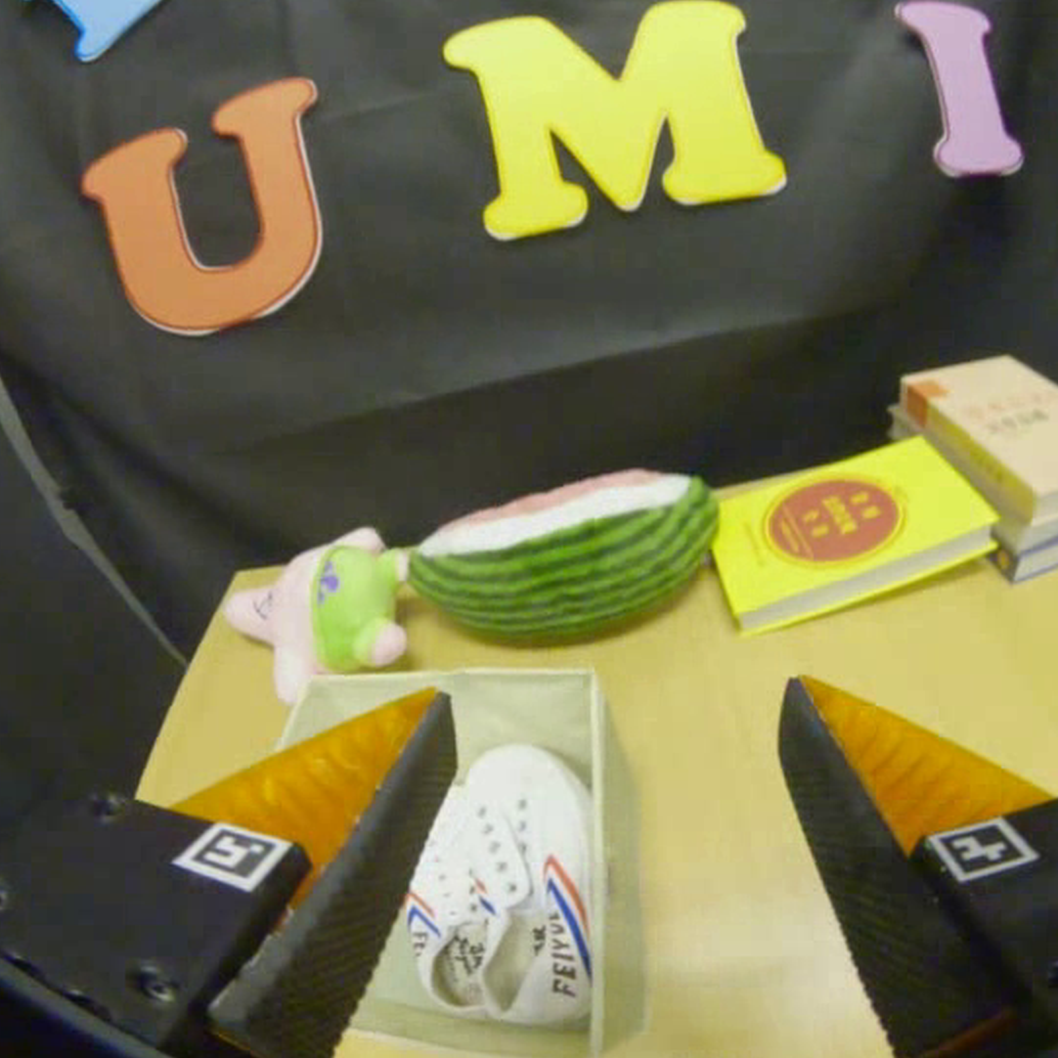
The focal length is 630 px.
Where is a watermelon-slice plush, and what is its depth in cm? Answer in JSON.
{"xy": [568, 554], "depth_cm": 50.6}
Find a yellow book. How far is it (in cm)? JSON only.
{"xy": [845, 527], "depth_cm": 57.4}
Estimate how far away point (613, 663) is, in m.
0.54
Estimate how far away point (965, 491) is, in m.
0.55
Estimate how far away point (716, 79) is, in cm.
58.3
